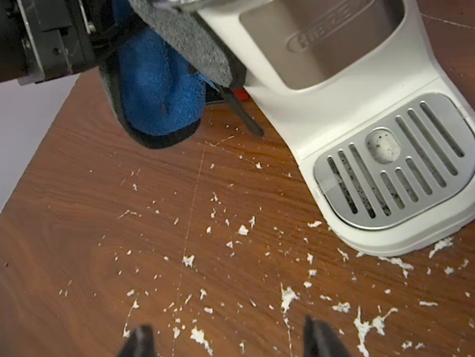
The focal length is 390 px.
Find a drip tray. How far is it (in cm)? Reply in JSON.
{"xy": [404, 165], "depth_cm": 25.8}
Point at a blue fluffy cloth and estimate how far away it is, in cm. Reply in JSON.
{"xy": [161, 88], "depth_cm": 25.9}
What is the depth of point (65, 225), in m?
0.51
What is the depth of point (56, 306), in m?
0.44
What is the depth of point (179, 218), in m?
0.39
